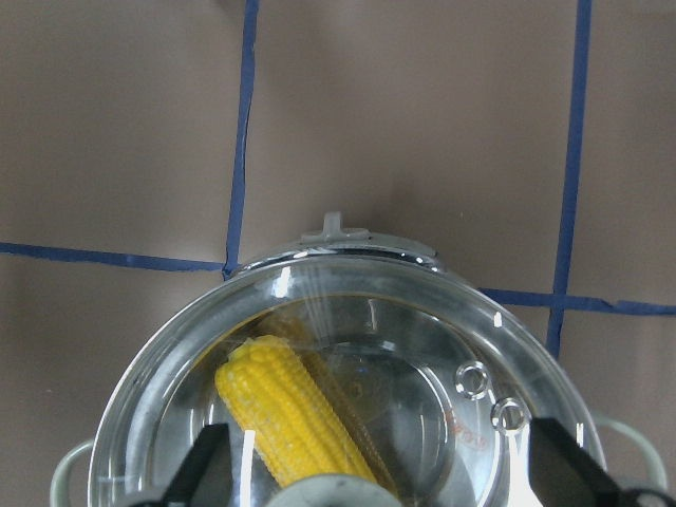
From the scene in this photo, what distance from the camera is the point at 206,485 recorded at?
0.12 m

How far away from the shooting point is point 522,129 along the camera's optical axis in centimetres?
35.0

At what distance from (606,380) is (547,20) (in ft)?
0.85

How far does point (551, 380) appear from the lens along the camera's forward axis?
245 millimetres

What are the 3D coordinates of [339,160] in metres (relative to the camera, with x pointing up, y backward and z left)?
(0.068, -0.360, 0.000)

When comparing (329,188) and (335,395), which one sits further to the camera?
(329,188)

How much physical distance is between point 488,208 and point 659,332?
148 mm

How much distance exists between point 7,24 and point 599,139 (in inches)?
17.73

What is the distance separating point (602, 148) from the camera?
13.62 inches

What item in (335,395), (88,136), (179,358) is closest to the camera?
(179,358)

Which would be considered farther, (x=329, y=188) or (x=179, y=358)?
(x=329, y=188)

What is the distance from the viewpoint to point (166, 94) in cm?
36.7

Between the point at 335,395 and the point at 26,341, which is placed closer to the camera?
the point at 335,395

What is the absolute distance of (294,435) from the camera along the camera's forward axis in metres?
0.28

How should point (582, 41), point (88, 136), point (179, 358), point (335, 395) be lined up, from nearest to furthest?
point (179, 358)
point (335, 395)
point (582, 41)
point (88, 136)

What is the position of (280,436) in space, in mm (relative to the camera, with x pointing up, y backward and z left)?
(-104, -278, 34)

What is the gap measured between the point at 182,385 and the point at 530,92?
30.0 centimetres

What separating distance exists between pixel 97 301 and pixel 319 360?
0.603 feet

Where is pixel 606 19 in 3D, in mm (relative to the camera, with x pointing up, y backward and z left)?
(165, -344, -188)

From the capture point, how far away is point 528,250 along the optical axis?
0.35 metres

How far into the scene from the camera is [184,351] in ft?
0.82

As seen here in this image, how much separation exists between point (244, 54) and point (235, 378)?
234 mm

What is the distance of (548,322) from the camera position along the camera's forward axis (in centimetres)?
35.1
